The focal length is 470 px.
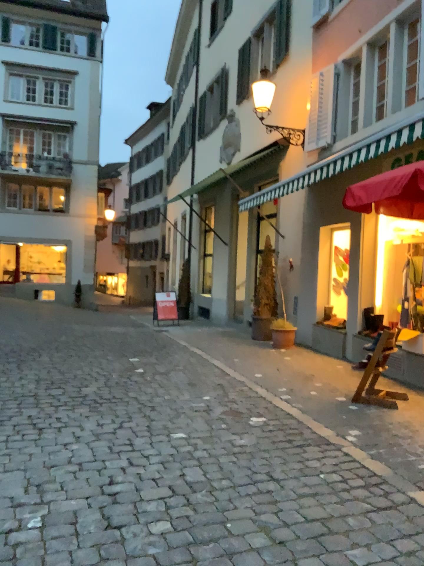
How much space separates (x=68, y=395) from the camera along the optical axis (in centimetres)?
464

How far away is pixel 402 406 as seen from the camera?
15.1ft

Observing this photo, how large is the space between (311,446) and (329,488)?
701mm

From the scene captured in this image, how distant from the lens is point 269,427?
4.03 meters

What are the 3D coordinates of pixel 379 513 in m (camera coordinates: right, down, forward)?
(0.95, 1.33, 2.65)

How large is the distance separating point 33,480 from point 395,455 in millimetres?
2523

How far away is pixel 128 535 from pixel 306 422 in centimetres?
225

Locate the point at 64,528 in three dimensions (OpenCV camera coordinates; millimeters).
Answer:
(-735, 1256, 2348)

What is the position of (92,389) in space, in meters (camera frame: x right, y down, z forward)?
(-1.24, 1.18, 4.93)

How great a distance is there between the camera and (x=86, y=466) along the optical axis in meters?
3.07

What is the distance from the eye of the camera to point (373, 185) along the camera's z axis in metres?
3.07

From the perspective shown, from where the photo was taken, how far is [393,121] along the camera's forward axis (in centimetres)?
410

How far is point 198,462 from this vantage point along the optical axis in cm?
321

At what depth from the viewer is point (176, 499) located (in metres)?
2.68

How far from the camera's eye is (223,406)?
454 cm

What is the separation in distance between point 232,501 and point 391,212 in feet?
7.11
